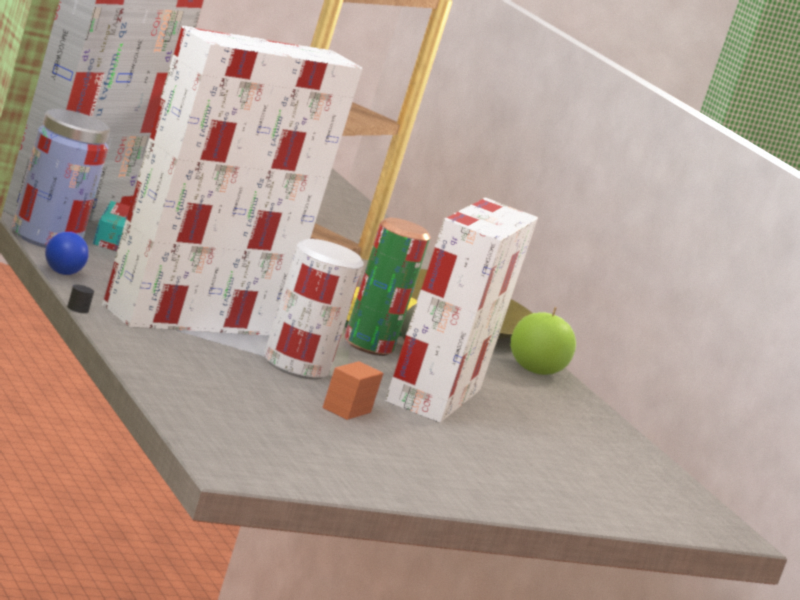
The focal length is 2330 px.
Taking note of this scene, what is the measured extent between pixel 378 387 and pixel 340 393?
0.155 feet

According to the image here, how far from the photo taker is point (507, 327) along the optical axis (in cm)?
259.3

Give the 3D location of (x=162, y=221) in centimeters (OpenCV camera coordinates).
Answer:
(-22.3, -7.4, 218.5)

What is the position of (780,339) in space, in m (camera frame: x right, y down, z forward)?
(0.415, 0.043, 2.534)

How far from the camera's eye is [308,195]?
2.277m

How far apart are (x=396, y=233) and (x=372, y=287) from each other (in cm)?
6.2

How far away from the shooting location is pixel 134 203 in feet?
7.272

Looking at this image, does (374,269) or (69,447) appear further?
(69,447)

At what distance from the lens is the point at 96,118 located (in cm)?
244.7

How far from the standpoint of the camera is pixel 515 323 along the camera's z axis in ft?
8.532

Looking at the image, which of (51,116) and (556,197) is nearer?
(51,116)

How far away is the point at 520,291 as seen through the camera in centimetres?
302.4

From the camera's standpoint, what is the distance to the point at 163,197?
2.180m

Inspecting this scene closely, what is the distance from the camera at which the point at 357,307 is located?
2.362 meters

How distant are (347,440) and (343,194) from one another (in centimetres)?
93.0

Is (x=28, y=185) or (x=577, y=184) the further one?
(x=577, y=184)

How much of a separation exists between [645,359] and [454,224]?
633 mm
